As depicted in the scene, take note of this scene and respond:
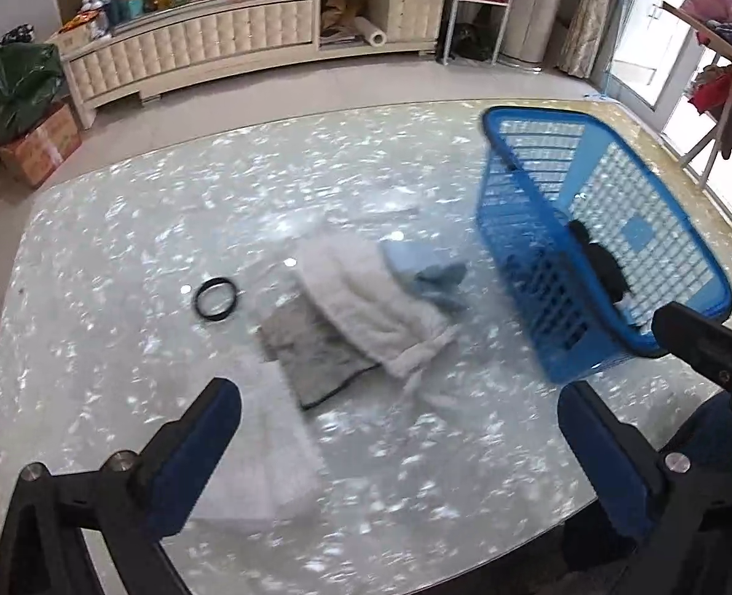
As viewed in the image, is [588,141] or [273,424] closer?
[273,424]

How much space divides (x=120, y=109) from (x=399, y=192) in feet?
5.170

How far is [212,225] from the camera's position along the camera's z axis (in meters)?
0.386

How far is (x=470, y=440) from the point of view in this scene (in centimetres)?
27.9

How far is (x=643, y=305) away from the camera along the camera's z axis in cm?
30.8

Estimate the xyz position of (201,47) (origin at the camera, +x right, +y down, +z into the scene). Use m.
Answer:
(-0.679, -0.968, 1.151)

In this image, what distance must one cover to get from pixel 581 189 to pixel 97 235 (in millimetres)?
584

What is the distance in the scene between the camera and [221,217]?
393mm

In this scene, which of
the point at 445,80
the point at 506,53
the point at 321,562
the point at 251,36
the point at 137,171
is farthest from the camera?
the point at 506,53

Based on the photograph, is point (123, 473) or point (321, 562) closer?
point (123, 473)

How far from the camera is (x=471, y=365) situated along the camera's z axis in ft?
1.026

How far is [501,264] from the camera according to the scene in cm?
35.1

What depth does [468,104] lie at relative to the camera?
0.542 metres

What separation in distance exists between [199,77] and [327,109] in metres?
0.602

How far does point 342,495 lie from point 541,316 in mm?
212

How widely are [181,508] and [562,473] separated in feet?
0.969

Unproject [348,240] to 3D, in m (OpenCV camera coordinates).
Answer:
(-0.017, -0.054, 0.360)

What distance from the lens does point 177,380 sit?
295 mm

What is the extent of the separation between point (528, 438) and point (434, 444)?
0.081 meters

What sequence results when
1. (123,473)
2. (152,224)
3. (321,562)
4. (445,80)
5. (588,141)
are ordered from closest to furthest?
(123,473), (321,562), (588,141), (152,224), (445,80)

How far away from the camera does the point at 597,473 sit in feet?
0.245

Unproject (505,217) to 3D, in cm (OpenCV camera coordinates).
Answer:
(12.5, -7.2, 31.8)

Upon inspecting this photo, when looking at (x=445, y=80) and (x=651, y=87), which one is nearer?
(x=445, y=80)
